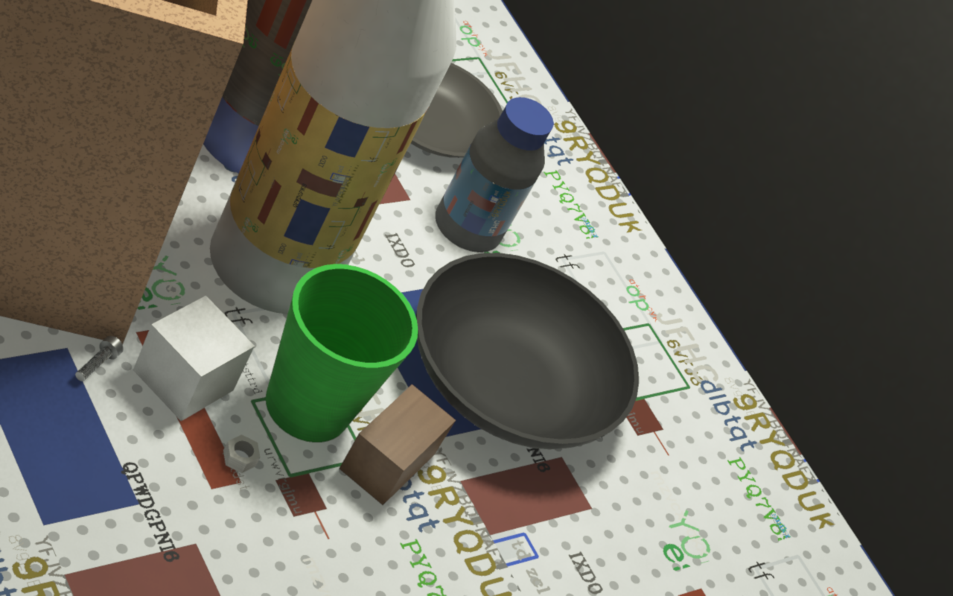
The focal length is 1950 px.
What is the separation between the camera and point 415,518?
102.4 centimetres

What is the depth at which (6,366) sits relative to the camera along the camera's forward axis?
0.99m

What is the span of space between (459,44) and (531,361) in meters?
0.27

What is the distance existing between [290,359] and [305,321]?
3.9cm

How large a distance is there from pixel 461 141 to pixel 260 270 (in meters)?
0.22

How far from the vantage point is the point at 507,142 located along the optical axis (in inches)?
44.08

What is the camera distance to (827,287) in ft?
4.85

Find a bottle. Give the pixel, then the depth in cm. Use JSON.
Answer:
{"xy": [495, 176], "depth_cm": 112.8}

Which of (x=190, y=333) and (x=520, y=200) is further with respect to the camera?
(x=520, y=200)

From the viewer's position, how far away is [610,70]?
165.1 centimetres

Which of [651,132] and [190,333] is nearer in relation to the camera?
[190,333]

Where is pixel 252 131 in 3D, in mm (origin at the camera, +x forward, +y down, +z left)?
(1115, -95, 128)

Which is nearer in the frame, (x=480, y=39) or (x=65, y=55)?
(x=65, y=55)

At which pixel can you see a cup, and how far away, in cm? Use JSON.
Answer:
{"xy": [349, 328], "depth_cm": 103.5}

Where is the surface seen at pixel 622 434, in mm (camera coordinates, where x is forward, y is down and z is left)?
(1120, 78, -84)

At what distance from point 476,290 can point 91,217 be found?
259 mm

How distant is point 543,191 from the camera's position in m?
1.23

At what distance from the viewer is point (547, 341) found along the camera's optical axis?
1.14 m

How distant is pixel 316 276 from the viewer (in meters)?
1.00
